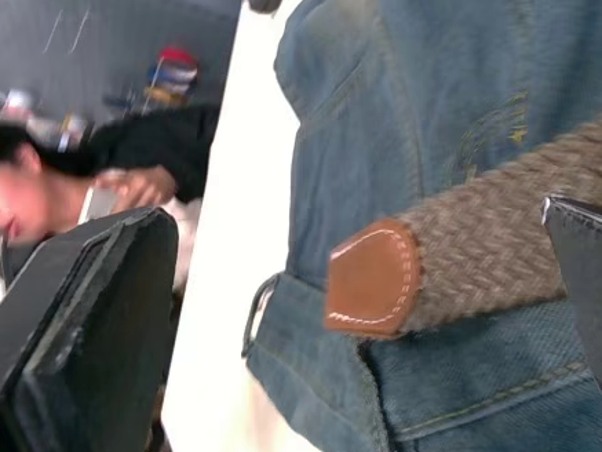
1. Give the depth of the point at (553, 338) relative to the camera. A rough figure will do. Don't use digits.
One hundred twenty-six millimetres.
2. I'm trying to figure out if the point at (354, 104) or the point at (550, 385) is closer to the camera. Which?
The point at (550, 385).
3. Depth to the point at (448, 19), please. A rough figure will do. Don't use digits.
Two hundred five millimetres.
